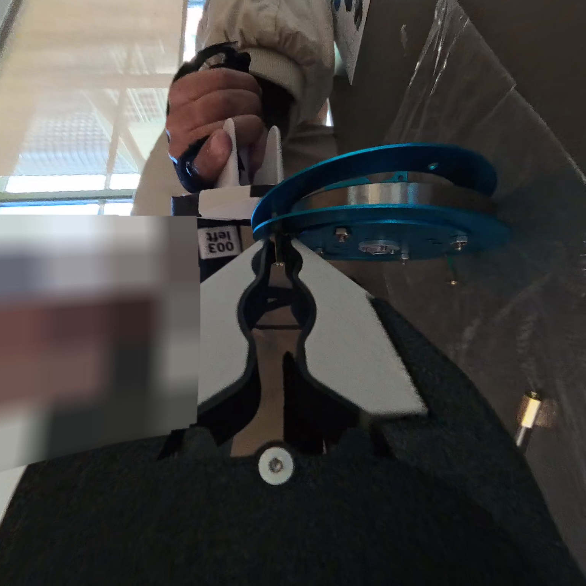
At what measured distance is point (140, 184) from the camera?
397mm

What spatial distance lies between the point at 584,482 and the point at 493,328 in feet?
0.212

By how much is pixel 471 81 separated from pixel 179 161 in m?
0.173

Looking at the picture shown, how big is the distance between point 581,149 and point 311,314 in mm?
115

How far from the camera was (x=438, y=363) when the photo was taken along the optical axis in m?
0.077

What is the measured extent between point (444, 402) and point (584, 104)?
120mm

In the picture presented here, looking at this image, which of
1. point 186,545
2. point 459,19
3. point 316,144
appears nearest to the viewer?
point 186,545

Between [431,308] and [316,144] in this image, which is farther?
[316,144]

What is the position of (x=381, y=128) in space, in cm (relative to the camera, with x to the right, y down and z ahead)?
(8.0, -15.1, 27.0)

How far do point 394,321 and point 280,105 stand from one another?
0.306m

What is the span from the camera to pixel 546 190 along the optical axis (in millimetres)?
124

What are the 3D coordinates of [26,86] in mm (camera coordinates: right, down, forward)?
(-2028, -1576, 2120)

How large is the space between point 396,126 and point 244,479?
270mm

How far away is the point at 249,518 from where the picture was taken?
0.048 m

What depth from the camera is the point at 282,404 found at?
1.104 feet

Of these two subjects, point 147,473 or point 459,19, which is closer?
point 147,473

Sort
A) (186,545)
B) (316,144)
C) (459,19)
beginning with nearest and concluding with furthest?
(186,545) → (459,19) → (316,144)

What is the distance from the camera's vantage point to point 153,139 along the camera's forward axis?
2213 millimetres

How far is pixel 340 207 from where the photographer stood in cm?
11.0

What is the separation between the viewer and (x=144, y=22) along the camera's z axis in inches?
96.66

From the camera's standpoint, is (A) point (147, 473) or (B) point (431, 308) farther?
(B) point (431, 308)

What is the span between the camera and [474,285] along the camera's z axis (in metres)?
0.170

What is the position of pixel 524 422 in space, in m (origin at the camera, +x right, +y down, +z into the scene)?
(0.101, 0.056, 0.143)
